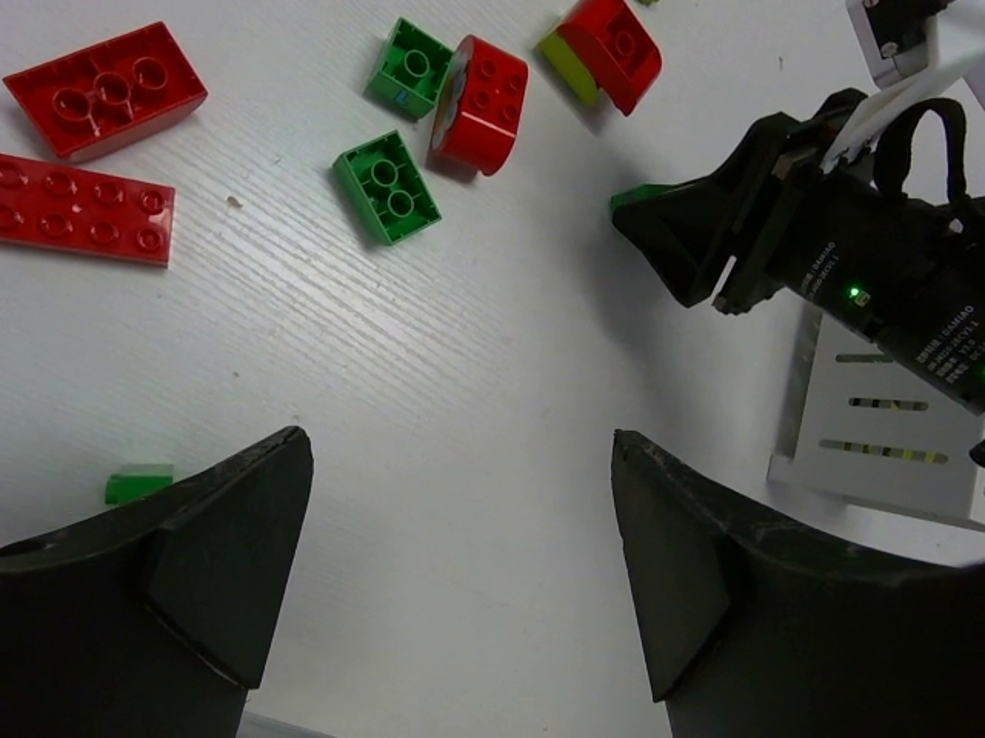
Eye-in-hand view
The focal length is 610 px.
<question>The green light would end up on which side, right or left, if the picture were turned through 360°?</question>
<answer>right</answer>
<question>If you stood opposite the camera facing the lens, which side is the flat red plate at (x=77, y=209) on, right or left?</question>
<answer>right</answer>
<question>If one person said the green light is left of the studded red two-by-four brick at (x=106, y=91) and another said the studded red two-by-four brick at (x=106, y=91) is left of the green light, which claim would be wrong, the first claim or the second claim?</question>
<answer>the first claim</answer>
<question>Which word, left or right, makes 'the studded red two-by-four brick at (x=106, y=91) is not to the ___ of the gripper' false from the camera's view?</question>
<answer>left</answer>
